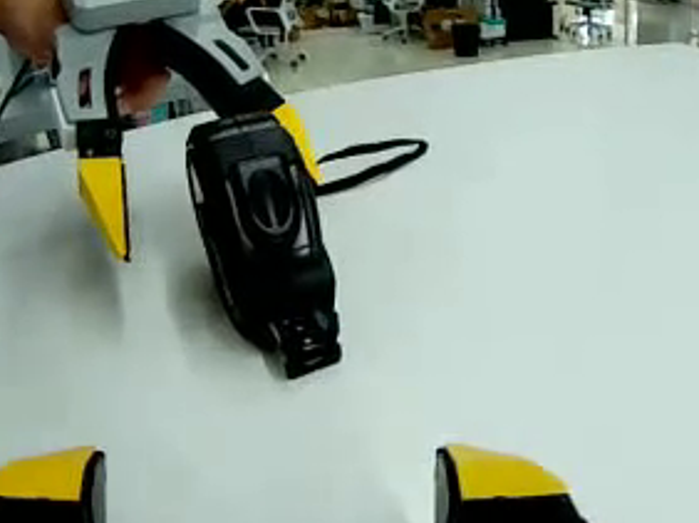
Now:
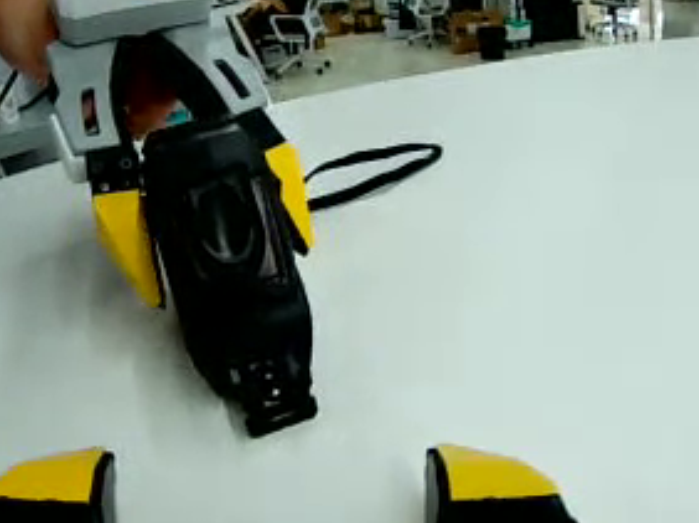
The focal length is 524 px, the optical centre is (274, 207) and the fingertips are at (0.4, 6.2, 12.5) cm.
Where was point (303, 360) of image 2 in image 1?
[330, 314]
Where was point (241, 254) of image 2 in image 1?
[283, 227]
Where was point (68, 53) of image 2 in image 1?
[76, 38]
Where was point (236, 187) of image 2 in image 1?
[279, 172]
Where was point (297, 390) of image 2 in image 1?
[325, 339]
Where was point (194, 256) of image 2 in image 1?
[243, 229]
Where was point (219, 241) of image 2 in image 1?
[270, 217]
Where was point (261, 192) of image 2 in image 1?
[298, 177]
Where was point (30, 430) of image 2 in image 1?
[51, 408]
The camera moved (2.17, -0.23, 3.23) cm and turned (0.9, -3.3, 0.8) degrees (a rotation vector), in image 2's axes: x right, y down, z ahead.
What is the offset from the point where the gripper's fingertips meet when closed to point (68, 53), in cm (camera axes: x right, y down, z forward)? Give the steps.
Same point in image 1: (76, 38)
Lens distortion: too large to triangulate
Depth ≈ 22.7 cm
Right of the camera ≈ -9.8 cm
Down from the camera ≈ -7.3 cm
Offset = (right, down, depth) - fingertips = (-9.8, -7.3, 22.7) - (0.4, 6.2, 12.5) = (-10.2, -13.5, 10.2) cm
Between the fingers? no
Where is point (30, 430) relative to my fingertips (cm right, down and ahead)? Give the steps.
Same point in image 1: (51, 408)
Lens distortion: too large to triangulate
Depth ≈ 16.9 cm
Right of the camera ≈ -9.1 cm
Down from the camera ≈ 8.4 cm
Offset = (right, down, depth) - fingertips = (-9.1, 8.4, 16.9) - (0.4, 6.2, 12.5) = (-9.5, 2.2, 4.4) cm
Between the fingers? no
